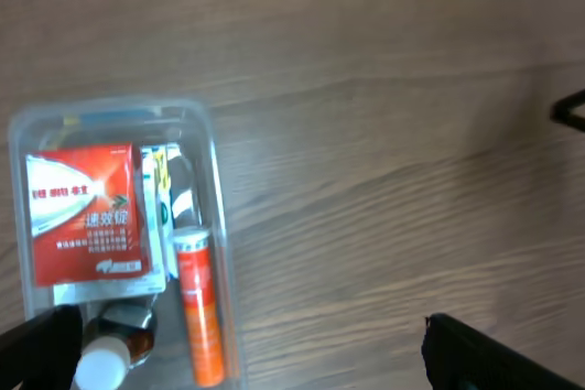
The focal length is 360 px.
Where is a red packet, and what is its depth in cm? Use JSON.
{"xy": [86, 215], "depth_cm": 22.8}
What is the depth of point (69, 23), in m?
0.329
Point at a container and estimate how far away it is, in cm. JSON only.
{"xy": [187, 123], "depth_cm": 34.4}
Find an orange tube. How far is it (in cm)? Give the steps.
Pixel: (201, 309)
Endpoints: (184, 309), (216, 304)
Size in pixels = √((216 - 184)² + (309 - 304)²) = 32 px
True size ≈ 2.7 cm
Depth = focal length · true size / size in pixels = 360 · 2.7 / 32 = 30.4 cm
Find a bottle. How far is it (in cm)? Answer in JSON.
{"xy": [107, 358], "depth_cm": 21.4}
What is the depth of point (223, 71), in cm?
35.2
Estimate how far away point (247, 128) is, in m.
0.354
